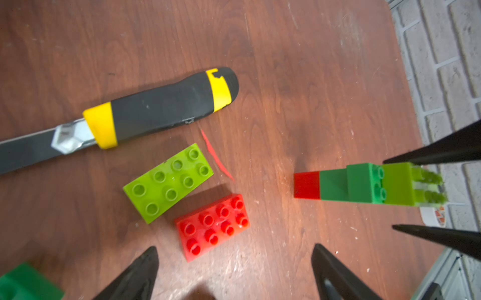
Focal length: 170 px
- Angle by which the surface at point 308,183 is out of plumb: 1 deg
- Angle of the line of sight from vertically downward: 31 deg
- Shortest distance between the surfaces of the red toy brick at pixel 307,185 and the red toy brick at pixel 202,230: 86 mm
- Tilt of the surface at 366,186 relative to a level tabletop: 90 deg
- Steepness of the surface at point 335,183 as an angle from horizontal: 87 deg
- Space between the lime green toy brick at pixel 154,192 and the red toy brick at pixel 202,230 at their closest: 10 mm
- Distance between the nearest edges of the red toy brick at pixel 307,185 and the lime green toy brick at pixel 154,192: 122 mm
